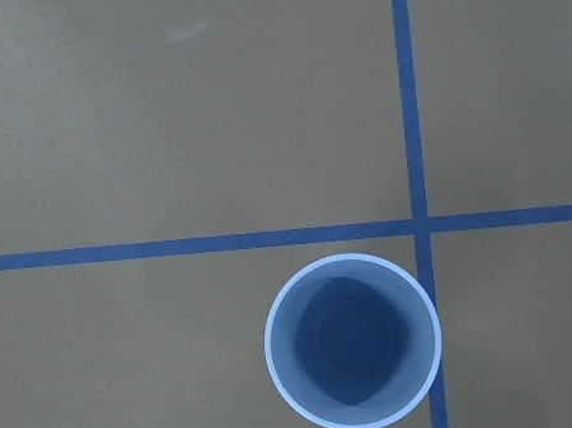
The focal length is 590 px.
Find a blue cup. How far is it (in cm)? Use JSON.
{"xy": [353, 330], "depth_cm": 36.5}
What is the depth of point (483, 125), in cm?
37.2
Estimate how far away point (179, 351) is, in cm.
37.3
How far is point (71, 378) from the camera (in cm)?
37.6
